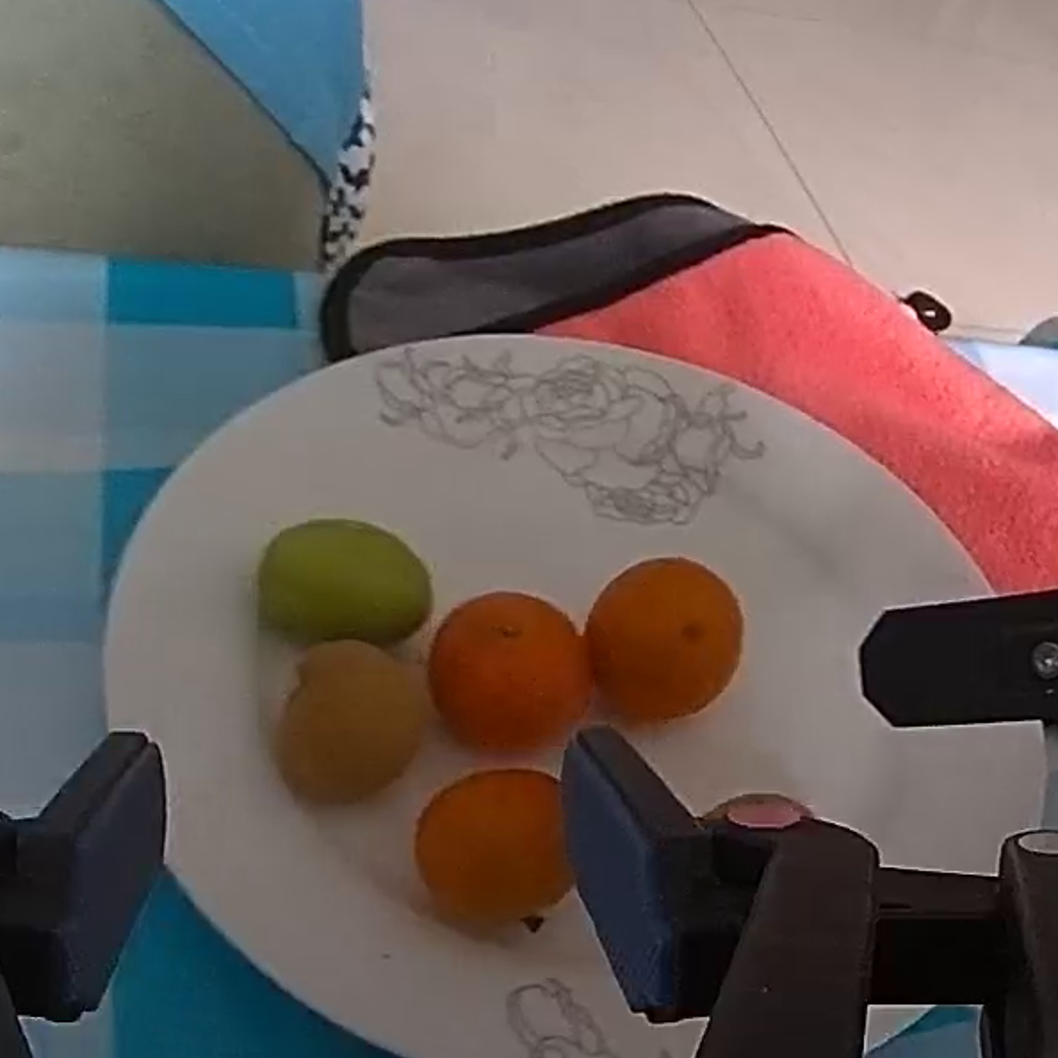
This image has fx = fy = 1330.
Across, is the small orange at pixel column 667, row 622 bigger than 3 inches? no
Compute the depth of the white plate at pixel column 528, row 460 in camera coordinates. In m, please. 0.330 meters
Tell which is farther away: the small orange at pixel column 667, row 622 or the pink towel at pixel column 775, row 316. the pink towel
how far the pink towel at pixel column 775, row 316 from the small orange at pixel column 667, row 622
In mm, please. 134 millimeters
